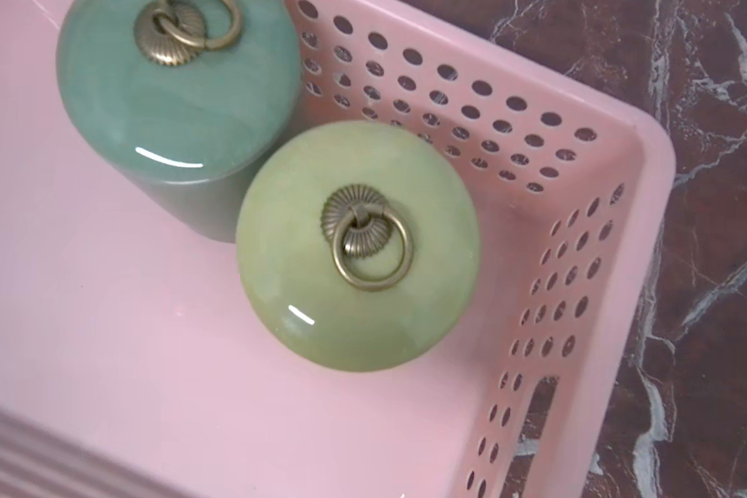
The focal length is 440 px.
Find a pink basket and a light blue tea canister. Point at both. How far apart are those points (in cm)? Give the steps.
Pink basket: at (32, 388), depth ≈ 21.0 cm
Light blue tea canister: at (176, 50), depth ≈ 13.6 cm
Offset across the image ≈ 15.0 cm
Depth offset = 21.0 − 13.6 = 7.4 cm
Distance = √(offset across the image² + depth offset²) = √(15.0² + 7.4²) = 16.7 cm
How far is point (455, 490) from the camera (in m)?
0.213
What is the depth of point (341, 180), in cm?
13.6
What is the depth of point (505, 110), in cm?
17.9
